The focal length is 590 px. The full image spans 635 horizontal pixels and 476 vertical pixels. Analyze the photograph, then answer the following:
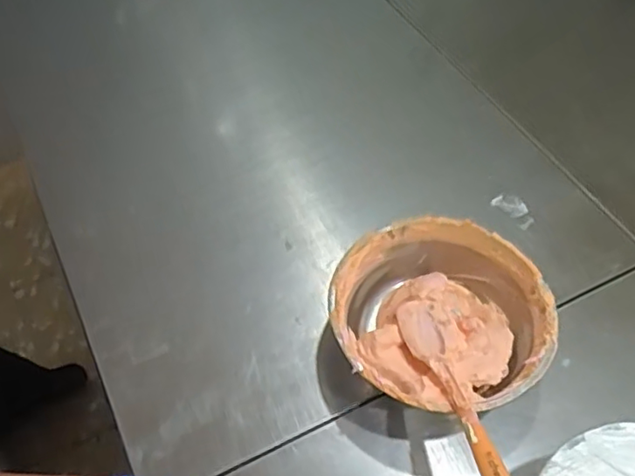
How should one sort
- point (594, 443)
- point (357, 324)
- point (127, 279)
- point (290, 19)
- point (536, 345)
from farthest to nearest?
point (290, 19) > point (127, 279) > point (357, 324) > point (536, 345) > point (594, 443)

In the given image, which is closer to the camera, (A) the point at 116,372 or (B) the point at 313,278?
(A) the point at 116,372

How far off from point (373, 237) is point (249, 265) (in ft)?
0.593

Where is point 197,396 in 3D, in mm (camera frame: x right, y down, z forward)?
(-132, 175, 637)

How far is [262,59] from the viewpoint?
133.2 cm

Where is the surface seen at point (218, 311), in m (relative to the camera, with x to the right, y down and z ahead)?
(-0.122, 0.091, 0.723)

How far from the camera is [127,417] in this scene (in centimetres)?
61.4

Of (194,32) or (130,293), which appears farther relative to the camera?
(194,32)

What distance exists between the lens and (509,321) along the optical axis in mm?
677

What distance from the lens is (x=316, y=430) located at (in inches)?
24.40

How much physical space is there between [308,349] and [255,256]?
0.540 feet

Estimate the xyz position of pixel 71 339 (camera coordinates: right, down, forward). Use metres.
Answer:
(-0.623, 0.257, 1.465)

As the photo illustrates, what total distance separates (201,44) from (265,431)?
3.222 feet

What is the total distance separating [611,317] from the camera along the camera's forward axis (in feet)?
2.353

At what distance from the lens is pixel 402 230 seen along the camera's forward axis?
70.0cm

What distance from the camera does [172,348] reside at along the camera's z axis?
2.239 feet

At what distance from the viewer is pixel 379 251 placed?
69.0 centimetres

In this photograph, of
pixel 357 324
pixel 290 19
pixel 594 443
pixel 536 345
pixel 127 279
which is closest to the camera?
pixel 594 443

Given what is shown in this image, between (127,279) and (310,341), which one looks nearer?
(310,341)

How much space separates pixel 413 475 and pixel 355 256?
0.786ft

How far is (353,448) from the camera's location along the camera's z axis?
611mm

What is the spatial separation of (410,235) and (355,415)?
0.217 m

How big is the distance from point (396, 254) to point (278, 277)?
0.497 feet
